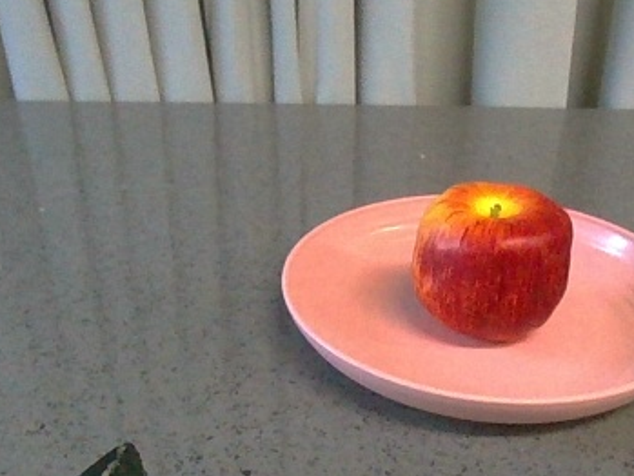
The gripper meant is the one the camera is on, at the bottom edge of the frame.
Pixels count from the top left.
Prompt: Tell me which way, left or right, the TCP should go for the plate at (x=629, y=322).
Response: right

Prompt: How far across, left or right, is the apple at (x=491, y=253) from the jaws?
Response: 4.0 centimeters right

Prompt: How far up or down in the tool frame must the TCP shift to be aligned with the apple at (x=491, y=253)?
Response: 6.2 centimeters down

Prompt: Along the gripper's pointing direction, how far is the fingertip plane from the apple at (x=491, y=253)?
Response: 19.0 centimeters

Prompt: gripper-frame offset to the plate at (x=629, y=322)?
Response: 11.6 centimeters right / 11.4 centimeters down / 22.0 centimeters forward

